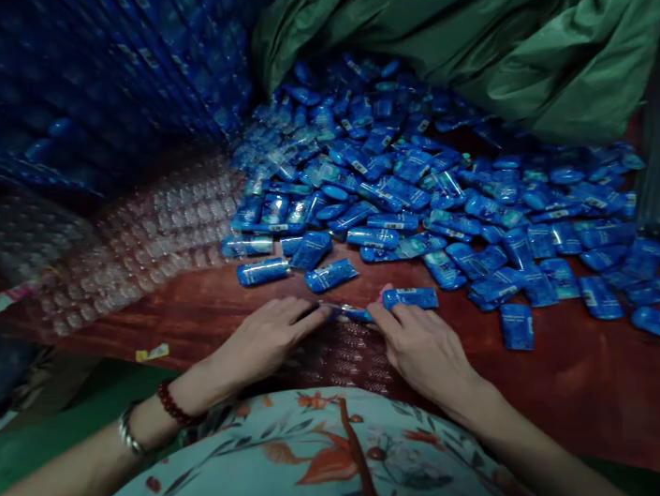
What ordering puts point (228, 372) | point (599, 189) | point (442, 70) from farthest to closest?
point (599, 189), point (442, 70), point (228, 372)

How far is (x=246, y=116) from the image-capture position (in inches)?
17.29

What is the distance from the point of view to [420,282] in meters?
0.41

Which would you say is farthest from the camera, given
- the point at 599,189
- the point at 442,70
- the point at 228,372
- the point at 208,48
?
the point at 599,189

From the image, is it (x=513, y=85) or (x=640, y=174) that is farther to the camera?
(x=640, y=174)

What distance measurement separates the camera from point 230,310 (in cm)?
39.7

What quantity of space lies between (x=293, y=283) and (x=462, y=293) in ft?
0.76

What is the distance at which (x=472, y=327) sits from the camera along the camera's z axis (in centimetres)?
38.8

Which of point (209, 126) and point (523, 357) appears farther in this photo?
point (209, 126)

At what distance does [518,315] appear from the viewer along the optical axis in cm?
37.4

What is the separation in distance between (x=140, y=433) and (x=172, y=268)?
221mm

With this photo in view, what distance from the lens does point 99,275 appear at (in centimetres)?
39.8

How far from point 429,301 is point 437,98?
437mm

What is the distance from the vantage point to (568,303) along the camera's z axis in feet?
1.30

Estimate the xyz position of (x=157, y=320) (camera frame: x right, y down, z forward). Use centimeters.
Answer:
(-22.0, 12.1, 39.3)

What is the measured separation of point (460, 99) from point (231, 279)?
20.43 inches

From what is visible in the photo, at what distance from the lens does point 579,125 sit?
33.6 cm

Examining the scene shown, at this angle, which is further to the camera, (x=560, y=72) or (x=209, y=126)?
(x=209, y=126)

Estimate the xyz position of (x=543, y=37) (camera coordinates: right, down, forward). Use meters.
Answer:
(0.210, -0.274, 0.266)

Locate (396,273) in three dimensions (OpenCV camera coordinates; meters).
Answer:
(0.093, 0.046, 0.411)

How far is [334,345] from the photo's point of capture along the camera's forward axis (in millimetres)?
384

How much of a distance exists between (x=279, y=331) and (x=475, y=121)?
0.51m

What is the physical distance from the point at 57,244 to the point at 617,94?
702mm
